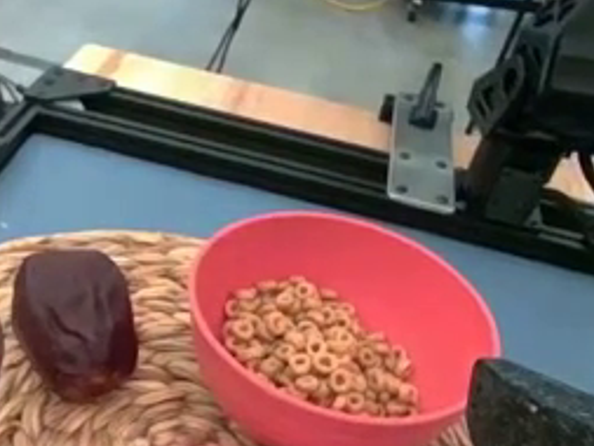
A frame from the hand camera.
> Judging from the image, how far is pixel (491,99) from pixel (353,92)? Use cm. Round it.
Approx. 228 cm
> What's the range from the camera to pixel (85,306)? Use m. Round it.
Approx. 0.36 m
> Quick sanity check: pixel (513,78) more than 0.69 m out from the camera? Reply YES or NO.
NO
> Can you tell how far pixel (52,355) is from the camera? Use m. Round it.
Approx. 0.35 m
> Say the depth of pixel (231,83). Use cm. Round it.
Approx. 72 cm
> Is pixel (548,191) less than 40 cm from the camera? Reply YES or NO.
NO
